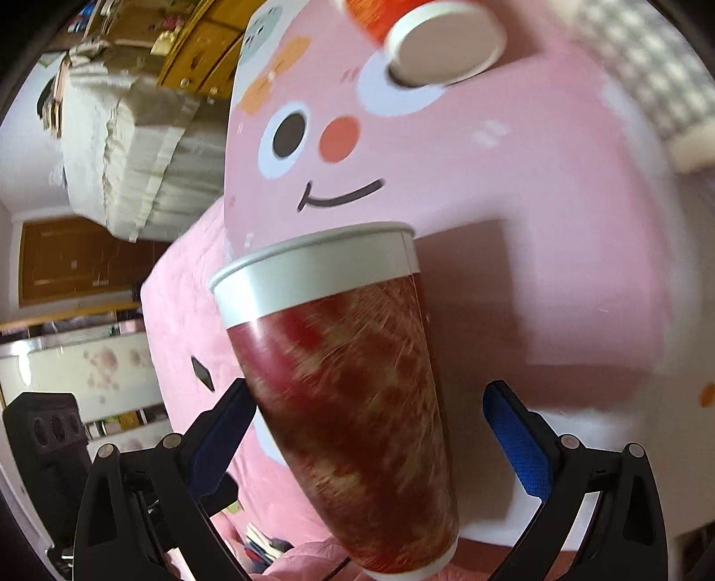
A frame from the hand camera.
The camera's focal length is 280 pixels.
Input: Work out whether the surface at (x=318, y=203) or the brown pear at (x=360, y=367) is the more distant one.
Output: Not in the image.
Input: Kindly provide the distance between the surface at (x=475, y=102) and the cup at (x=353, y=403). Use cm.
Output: 16.2cm.
